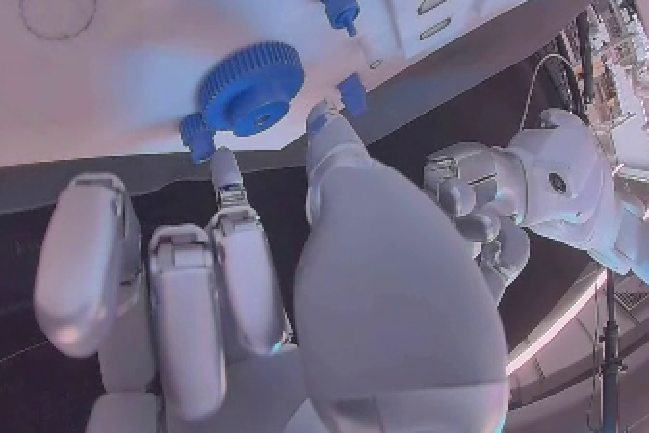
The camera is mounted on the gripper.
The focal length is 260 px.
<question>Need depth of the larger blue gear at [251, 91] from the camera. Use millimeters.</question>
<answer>Close to 125 millimetres.</answer>
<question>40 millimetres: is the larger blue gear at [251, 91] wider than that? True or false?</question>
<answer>true</answer>
